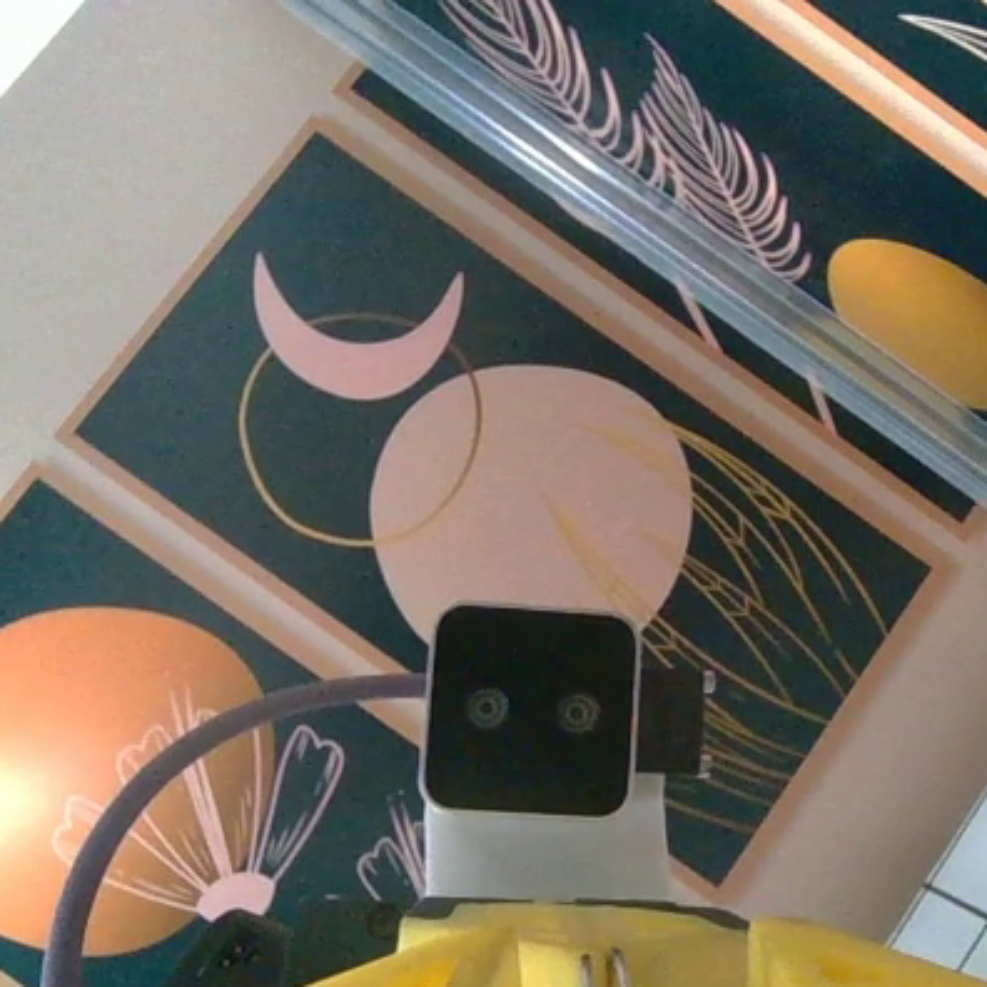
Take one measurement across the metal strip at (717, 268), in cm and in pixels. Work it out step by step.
Actual span ≈ 4.7 cm
Opposite edges: (698, 295), (735, 244)
Span in pixels = √((735 − 698)² + (295 − 244)²) = 63 px
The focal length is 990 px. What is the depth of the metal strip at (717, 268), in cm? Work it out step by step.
Distance from the camera = focal length × actual span / span in pixels = 990 × 4.7 / 63 = 73.9 cm
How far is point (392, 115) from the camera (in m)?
0.787
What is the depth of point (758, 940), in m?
0.085
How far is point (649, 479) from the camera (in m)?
0.783
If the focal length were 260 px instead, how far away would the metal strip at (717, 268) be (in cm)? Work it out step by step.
Distance from the camera = focal length × actual span / span in pixels = 260 × 4.7 / 63 = 19.4 cm
